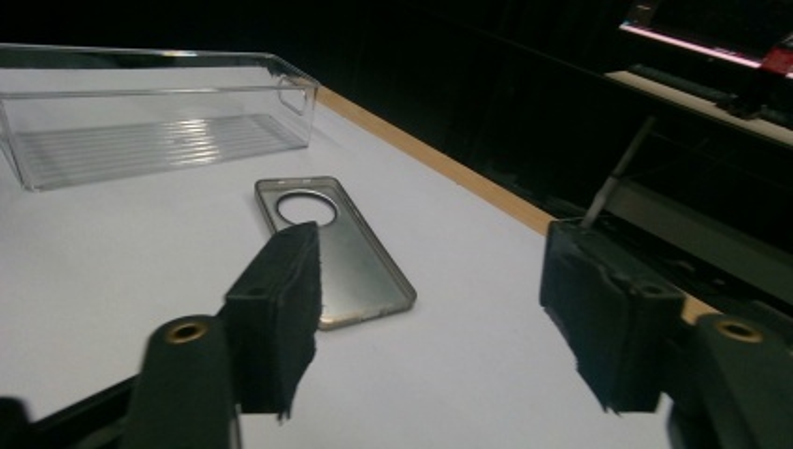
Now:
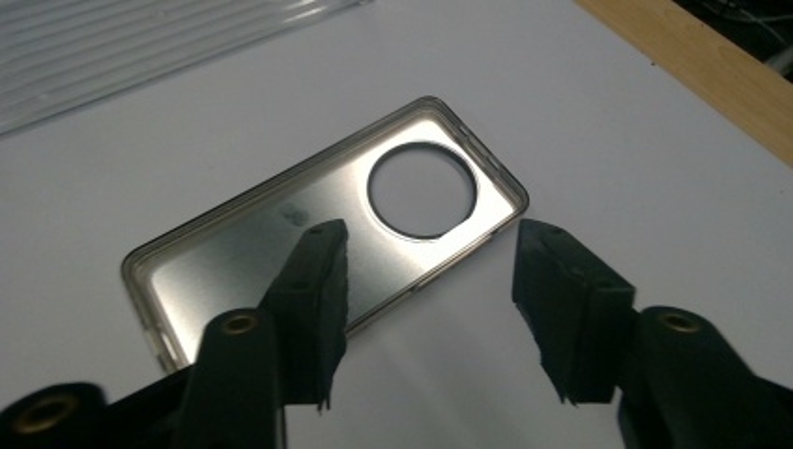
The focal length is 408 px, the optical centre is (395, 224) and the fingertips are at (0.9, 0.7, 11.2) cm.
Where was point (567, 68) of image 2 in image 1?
[419, 185]
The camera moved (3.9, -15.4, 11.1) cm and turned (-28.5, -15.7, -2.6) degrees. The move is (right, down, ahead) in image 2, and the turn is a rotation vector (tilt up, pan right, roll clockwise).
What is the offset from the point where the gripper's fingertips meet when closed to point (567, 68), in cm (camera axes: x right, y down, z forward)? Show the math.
Same point in image 1: (419, 185)
Lens distortion: small
Corrected for the turn = (419, 185) rotated by (28.5, 15.7, 2.6) degrees = (564, -59)
Parallax in y = -59 - 68 = -127 px
Pixels from centre = -59 - 224 = -283 px
Depth = (focal length · move down - pixels from centre · move ahead) / parallax = (408 · (-15.4) - (-283) · 11.1) / (-127) = (-6283.2 - (-3141.3)) / (-127) = -3141.9 / (-127) = 24.7 cm
Right of the camera = (x - centre x) · depth / focal length = (567 - 395) · 24.7 / 408 = 10.4 cm
Down from the camera = (y - centre y) · depth / focal length = (68 - 224) · 24.7 / 408 = -9.4 cm
From the fingertips = (right, down, depth) - fingertips = (10.4, -9.4, 24.7) - (0.9, 0.7, 11.2) = (9.5, -10.1, 13.5) cm
Would the fingertips close on that exact spot? no
